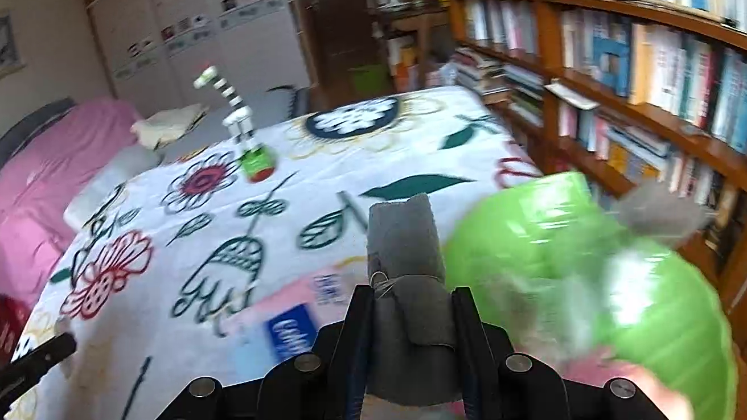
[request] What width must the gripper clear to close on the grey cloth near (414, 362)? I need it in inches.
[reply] around 0.9 in
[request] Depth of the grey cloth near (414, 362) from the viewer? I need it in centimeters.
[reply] around 9.7 cm
